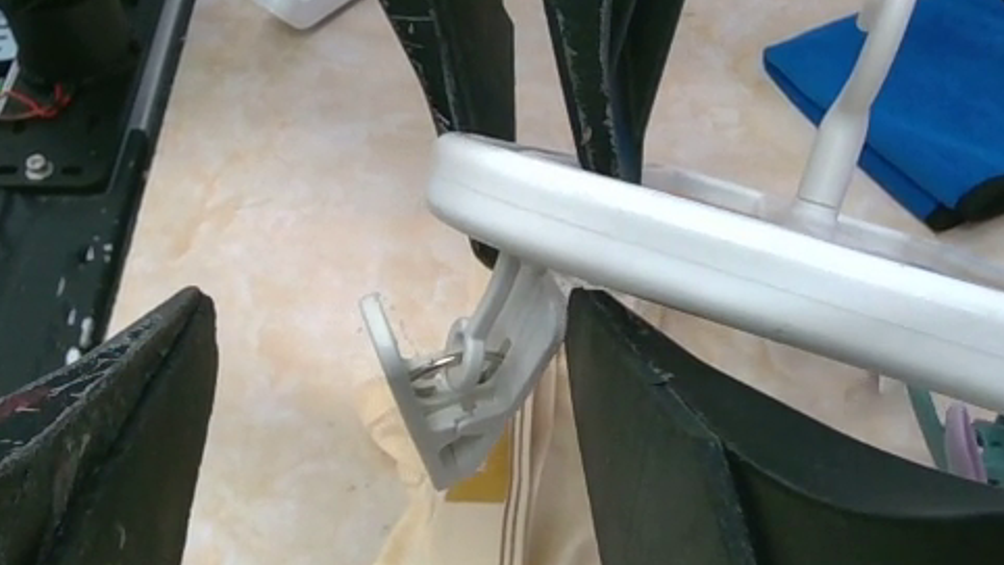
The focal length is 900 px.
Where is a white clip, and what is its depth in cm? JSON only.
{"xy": [461, 390], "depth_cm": 14.5}
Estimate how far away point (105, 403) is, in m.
0.096
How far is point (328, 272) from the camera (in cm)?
44.3
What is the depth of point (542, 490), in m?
0.341
